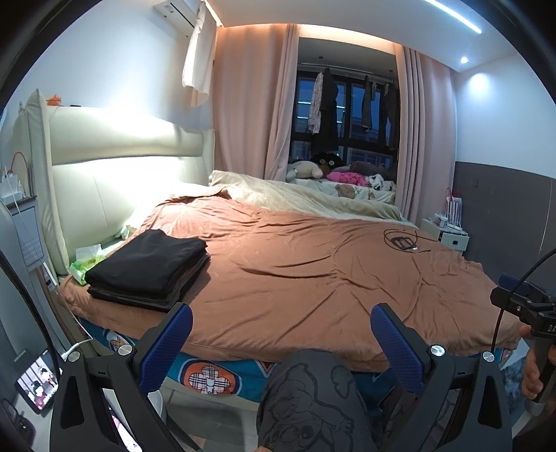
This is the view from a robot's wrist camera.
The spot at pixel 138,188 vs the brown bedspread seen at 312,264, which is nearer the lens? It's the brown bedspread seen at 312,264.
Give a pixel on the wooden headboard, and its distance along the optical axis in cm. I can't tell, because I don't see any wooden headboard.
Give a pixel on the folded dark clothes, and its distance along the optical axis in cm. 149,267, 43 centimeters
